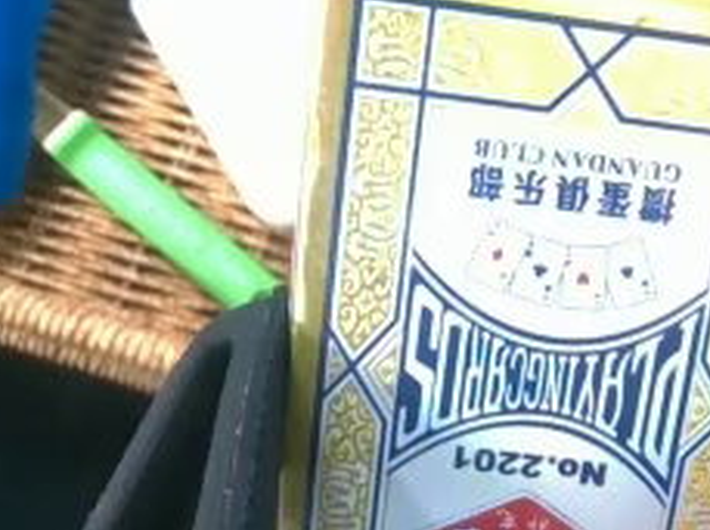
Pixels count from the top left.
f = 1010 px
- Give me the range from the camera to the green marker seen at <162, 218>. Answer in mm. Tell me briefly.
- Close to 256 mm.
